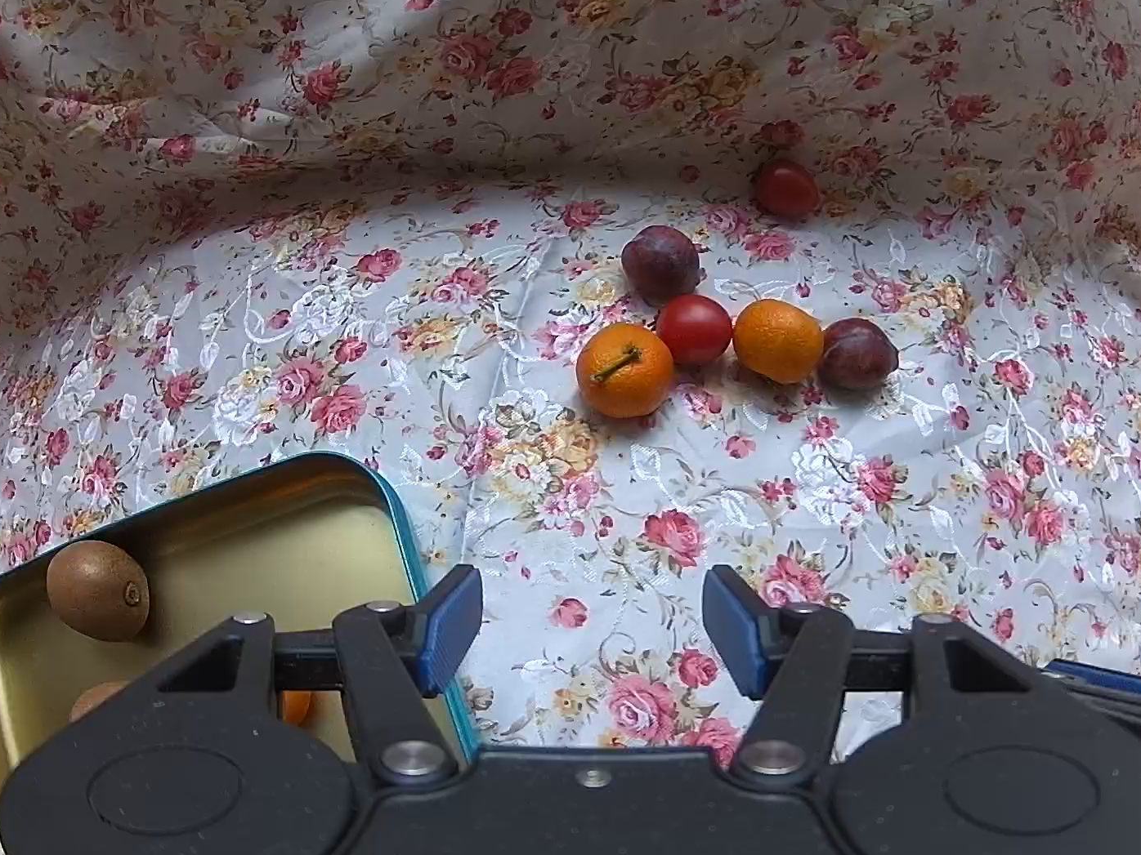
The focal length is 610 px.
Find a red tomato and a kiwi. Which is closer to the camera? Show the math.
Red tomato: at (692, 322), depth ≈ 27.9 cm
Kiwi: at (97, 587), depth ≈ 20.3 cm
Depths: 20.3 < 27.9
Closer: kiwi
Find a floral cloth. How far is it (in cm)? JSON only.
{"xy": [279, 178], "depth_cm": 34.3}
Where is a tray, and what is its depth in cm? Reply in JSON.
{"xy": [302, 539], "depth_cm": 25.9}
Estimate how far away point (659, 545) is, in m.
0.263
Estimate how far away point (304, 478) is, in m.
0.257
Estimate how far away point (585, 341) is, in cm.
30.3
